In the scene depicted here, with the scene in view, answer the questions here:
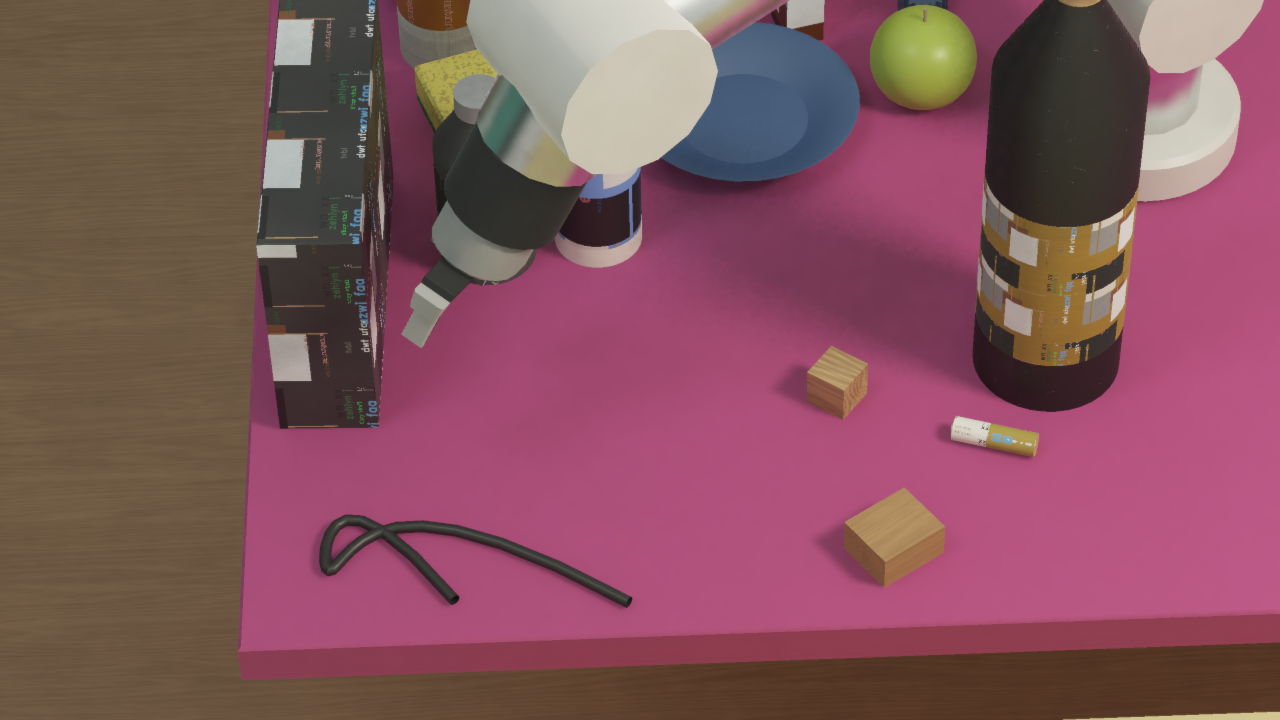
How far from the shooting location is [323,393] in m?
2.26

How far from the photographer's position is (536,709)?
10.612 ft

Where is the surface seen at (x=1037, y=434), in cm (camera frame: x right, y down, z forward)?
(23.2, 4.4, 225.3)

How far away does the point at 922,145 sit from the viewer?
244.0cm

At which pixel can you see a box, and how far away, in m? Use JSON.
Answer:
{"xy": [326, 214], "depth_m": 2.185}

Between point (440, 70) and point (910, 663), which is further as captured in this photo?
point (910, 663)

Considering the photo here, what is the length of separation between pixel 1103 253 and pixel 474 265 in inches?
14.19

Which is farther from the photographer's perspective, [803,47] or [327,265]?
[803,47]

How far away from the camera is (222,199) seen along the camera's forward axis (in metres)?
3.65

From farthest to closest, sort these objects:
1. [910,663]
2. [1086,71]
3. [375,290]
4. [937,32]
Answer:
[910,663] > [937,32] > [375,290] > [1086,71]

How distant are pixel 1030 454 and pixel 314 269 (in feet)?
1.42

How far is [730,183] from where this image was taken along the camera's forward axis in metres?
2.42

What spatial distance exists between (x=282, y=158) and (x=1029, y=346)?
447 millimetres

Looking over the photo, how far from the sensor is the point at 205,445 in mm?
3443

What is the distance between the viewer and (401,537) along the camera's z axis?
2.23 meters

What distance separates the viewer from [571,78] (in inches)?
79.59

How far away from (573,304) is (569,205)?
231 millimetres

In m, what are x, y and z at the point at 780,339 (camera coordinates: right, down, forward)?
(0.085, -0.012, 2.328)
